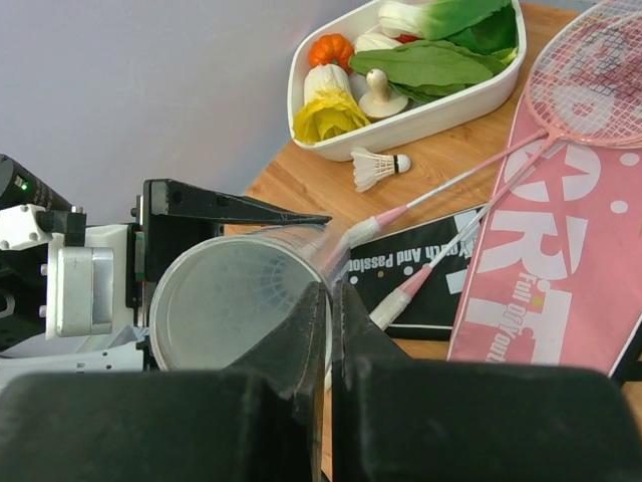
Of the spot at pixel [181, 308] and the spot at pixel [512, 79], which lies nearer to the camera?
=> The spot at pixel [181, 308]
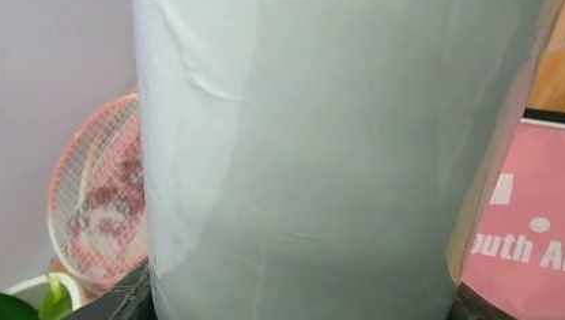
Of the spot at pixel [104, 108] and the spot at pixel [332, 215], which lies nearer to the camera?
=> The spot at pixel [332, 215]
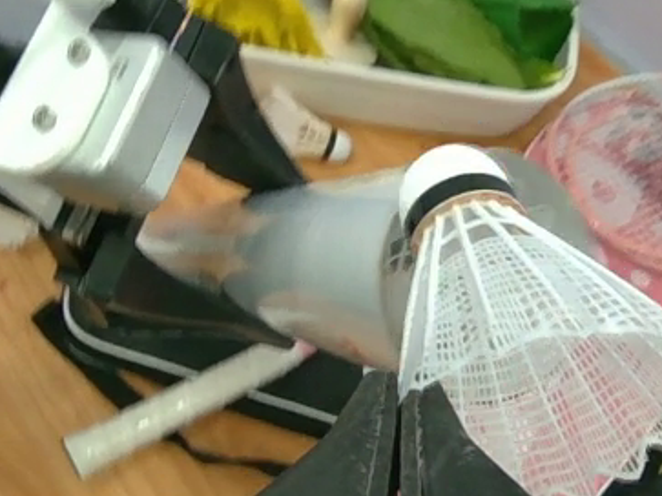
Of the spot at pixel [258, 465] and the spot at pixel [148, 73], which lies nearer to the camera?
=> The spot at pixel [148, 73]
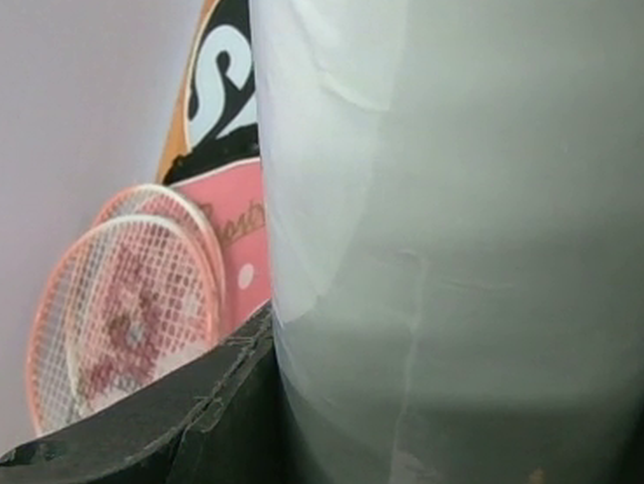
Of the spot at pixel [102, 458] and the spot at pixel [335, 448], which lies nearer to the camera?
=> The spot at pixel [102, 458]
